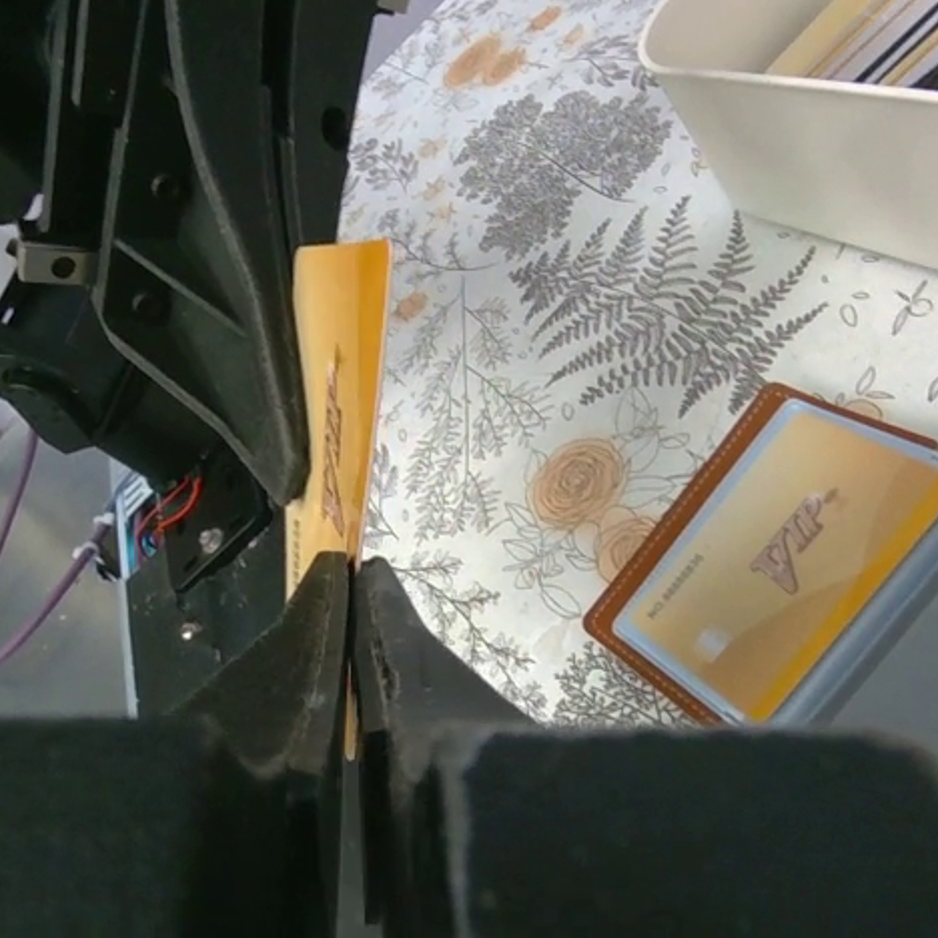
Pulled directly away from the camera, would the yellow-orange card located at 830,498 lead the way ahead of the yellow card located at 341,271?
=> Yes
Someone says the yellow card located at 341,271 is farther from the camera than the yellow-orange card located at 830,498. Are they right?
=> No
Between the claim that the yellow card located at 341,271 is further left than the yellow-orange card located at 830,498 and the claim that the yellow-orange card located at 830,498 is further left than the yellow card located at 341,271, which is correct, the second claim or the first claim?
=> The first claim
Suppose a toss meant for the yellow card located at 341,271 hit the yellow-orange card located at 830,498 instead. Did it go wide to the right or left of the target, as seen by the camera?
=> Right
